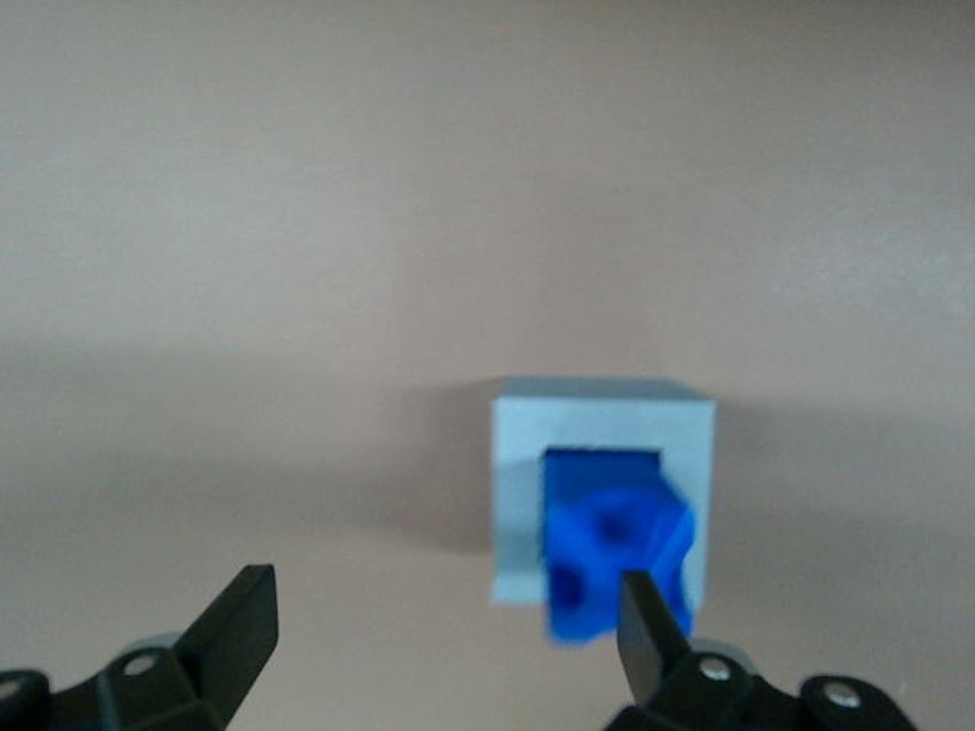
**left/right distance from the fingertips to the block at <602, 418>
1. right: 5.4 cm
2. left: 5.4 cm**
1. right: 5.4 cm

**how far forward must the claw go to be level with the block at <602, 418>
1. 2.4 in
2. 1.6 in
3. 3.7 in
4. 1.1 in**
3. 3.7 in

